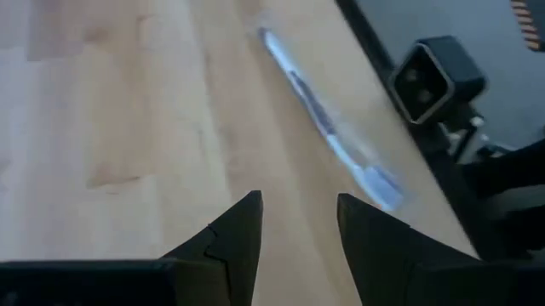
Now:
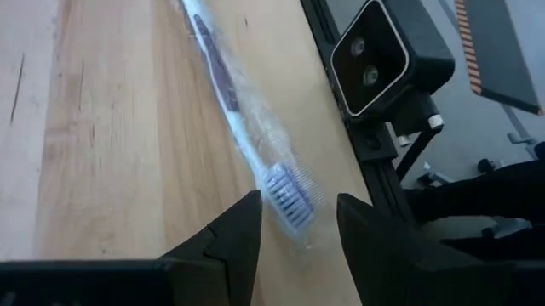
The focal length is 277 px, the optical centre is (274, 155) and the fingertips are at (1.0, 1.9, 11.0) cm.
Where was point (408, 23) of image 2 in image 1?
[445, 58]
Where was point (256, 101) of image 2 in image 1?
[346, 125]
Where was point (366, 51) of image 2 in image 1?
[418, 78]
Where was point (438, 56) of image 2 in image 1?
[470, 78]
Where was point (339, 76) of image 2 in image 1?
[400, 95]
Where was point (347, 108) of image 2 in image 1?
[409, 118]
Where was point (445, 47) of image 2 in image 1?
[475, 68]
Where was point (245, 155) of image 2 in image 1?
[345, 162]
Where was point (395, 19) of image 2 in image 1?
[436, 56]
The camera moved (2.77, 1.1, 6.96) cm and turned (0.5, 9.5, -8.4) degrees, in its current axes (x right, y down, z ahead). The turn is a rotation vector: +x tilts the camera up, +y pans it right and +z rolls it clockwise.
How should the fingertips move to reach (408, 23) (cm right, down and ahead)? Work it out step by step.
Same point in image 1: (445, 58)
Lens distortion: small
With the camera's turn undone = (445, 58) rotated by (-0.5, -9.5, 8.4) degrees = (397, 89)
Shift in y = 89 - 23 = 66 px
Pixels from centre = 89 - 155 = -66 px
Depth = (focal length × move down - pixels from centre × move ahead) / shift = (277 × 1.1 - (-66) × 6.96) / 66 = (304.7 - (-459.36)) / 66 = 764.06 / 66 = 11.6 cm
Right of the camera = (x - centre x) × depth / focal length = (408 - 274) × 11.6 / 277 = 5.6 cm
Down from the camera = (y - centre y) × depth / focal length = (23 - 155) × 11.6 / 277 = -5.5 cm
From the fingertips = (right, down, depth) - fingertips = (5.6, -5.5, 11.6) - (1.0, 1.9, 11.0) = (4.6, -7.4, 0.6) cm
Between the fingers? no
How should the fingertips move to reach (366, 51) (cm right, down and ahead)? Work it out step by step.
Same point in image 1: (418, 78)
Lens distortion: small
With the camera's turn undone = (418, 78) rotated by (-0.5, -9.5, 8.4) degrees = (372, 103)
Shift in y = 103 - 51 = 52 px
Pixels from centre = 103 - 155 = -52 px
Depth = (focal length × move down - pixels from centre × move ahead) / shift = (277 × 1.1 - (-52) × 6.96) / 52 = (304.7 - (-361.92)) / 52 = 666.62 / 52 = 12.8 cm
Right of the camera = (x - centre x) × depth / focal length = (366 - 274) × 12.8 / 277 = 4.3 cm
Down from the camera = (y - centre y) × depth / focal length = (51 - 155) × 12.8 / 277 = -4.8 cm
From the fingertips = (right, down, depth) - fingertips = (4.3, -4.8, 12.8) - (1.0, 1.9, 11.0) = (3.3, -6.7, 1.8) cm
Between the fingers? no
